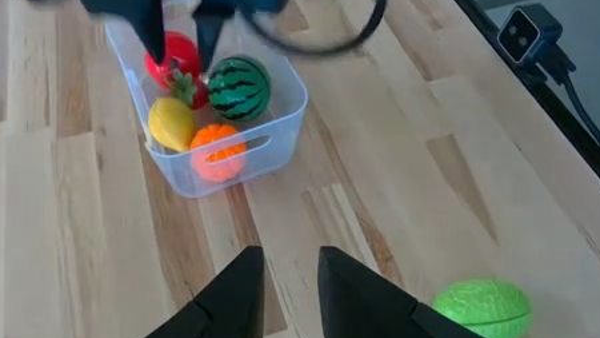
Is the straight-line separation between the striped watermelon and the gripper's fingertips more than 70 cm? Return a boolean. false
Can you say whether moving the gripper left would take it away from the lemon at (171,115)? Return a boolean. false
